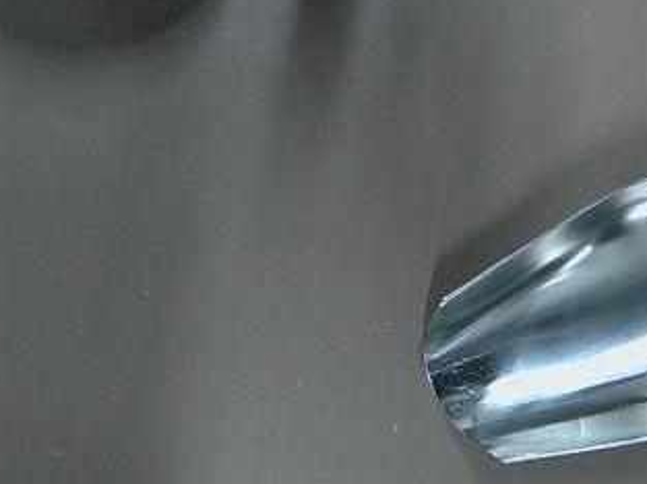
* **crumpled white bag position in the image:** no crumpled white bag visible
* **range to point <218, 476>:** 0.384 meters
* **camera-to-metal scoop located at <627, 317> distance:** 0.372 meters
